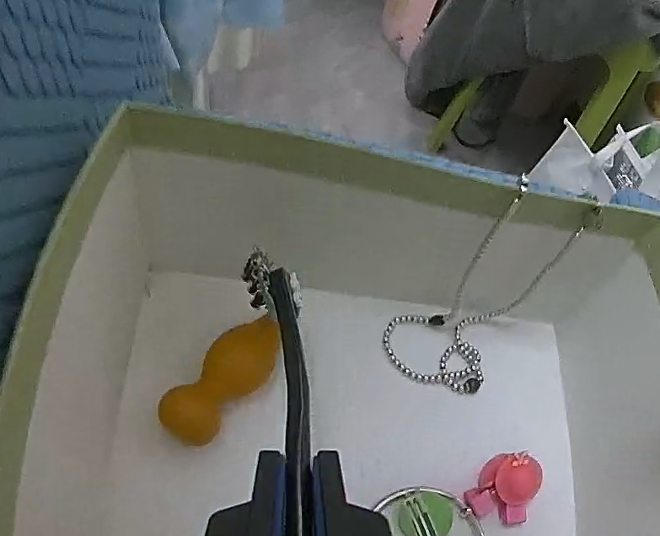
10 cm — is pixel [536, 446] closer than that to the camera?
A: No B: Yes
A
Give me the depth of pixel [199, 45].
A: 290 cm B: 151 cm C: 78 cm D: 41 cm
D
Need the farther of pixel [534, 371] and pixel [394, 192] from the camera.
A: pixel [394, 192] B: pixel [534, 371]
B
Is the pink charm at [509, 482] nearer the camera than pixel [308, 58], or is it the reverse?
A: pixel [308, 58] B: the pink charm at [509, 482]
B
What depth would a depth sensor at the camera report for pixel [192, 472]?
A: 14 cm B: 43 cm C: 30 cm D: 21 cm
D
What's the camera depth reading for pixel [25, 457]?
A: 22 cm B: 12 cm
B
